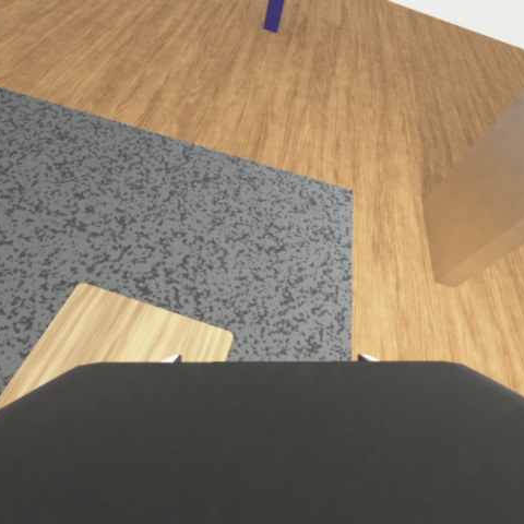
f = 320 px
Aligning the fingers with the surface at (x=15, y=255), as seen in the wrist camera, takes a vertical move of 0.050 metres up.
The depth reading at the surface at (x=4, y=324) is 0.387 metres.
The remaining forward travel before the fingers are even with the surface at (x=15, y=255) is 0.283 metres.
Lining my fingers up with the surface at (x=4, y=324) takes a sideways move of 0.320 metres left.
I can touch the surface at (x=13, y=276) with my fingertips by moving 0.335 metres left, 0.022 metres up and 0.267 metres forward.
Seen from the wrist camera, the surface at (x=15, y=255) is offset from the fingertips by 0.344 metres left.
